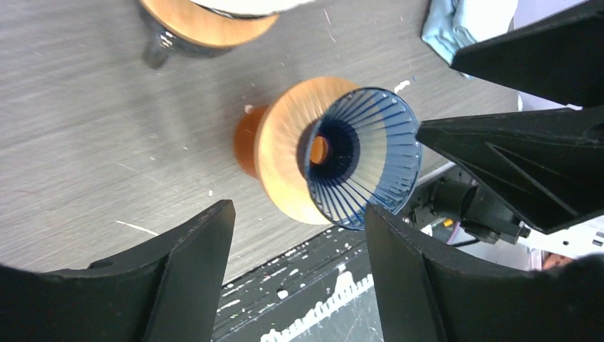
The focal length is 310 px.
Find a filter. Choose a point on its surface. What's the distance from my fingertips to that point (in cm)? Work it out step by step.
Where the fingertips would meet: at (296, 209), depth ≈ 14.9 cm
Filter: at (363, 147), depth ≈ 25.5 cm
Ahead = object depth − fingertip depth = 25.5 − 14.9 = 10.6 cm
Right of the fingertips ≈ 5.4 cm
Down from the fingertips ≈ -3.9 cm
Total distance = √(ahead² + right² + down²) = √(10.6² + 5.4² + (-3.9)²) = 12.5 cm
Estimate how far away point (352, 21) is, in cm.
39.6
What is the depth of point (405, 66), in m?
0.447
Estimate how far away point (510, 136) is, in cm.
13.4
